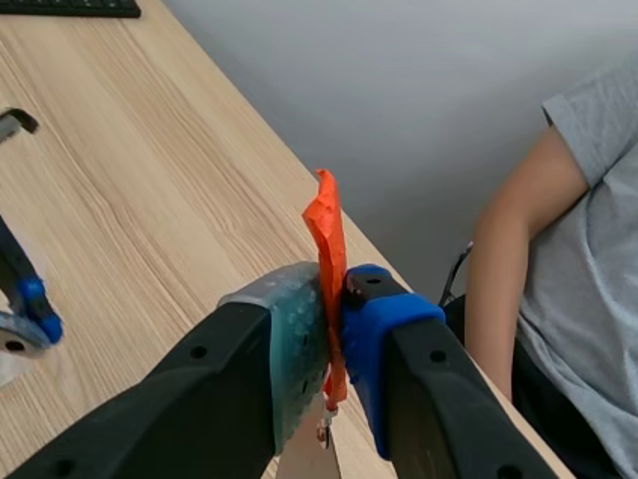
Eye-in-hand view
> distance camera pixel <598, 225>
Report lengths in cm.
74.0 cm from the camera.
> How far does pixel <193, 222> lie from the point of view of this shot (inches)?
The camera is 22.1 in from pixel <193, 222>.
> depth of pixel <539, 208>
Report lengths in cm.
Looks like 78.2 cm.
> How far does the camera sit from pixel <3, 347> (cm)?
Roughly 27.0 cm.
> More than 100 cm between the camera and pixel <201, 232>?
nope
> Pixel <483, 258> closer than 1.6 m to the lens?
yep
